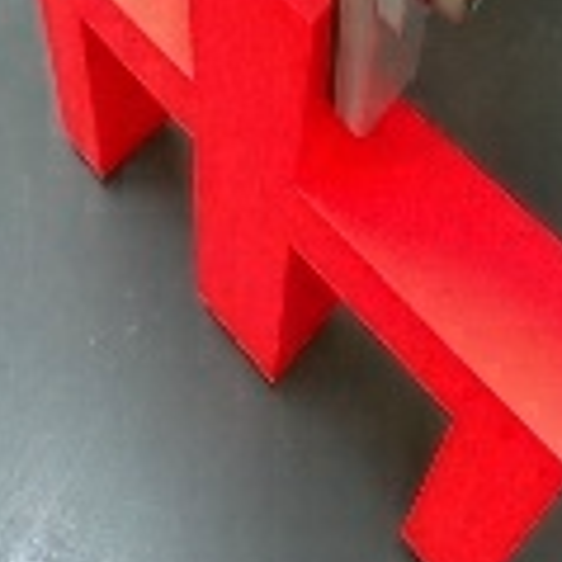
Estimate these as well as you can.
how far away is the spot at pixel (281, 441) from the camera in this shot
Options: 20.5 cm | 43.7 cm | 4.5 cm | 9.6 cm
20.5 cm
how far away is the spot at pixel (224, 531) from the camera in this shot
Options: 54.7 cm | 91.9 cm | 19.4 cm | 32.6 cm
19.4 cm
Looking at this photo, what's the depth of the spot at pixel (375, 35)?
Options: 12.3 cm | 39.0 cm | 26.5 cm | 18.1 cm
12.3 cm
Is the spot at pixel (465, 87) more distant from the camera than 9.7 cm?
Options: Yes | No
Yes
